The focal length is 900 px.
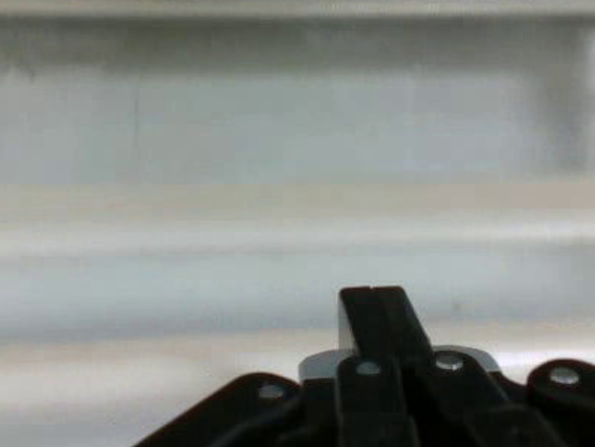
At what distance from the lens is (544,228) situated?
274 millimetres

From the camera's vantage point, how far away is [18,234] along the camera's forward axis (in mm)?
241

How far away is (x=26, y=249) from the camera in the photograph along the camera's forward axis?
0.789ft

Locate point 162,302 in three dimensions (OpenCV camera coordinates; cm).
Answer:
(-6.2, 3.6, 41.1)

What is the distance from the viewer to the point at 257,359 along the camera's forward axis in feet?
0.871

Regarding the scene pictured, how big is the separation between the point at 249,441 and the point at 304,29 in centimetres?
41.6

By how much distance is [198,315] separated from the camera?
0.410 meters

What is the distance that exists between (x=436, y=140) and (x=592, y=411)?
1.183 ft

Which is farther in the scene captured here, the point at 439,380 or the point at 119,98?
the point at 119,98

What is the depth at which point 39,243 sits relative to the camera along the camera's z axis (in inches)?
9.49

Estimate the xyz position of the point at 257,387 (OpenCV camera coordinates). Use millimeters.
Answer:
(-6, 26, 145)

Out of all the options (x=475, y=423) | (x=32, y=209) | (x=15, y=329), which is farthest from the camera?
(x=15, y=329)

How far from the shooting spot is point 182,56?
496 millimetres

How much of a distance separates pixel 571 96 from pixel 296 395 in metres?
0.420

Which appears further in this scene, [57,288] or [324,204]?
[57,288]

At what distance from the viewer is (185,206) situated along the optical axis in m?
0.265
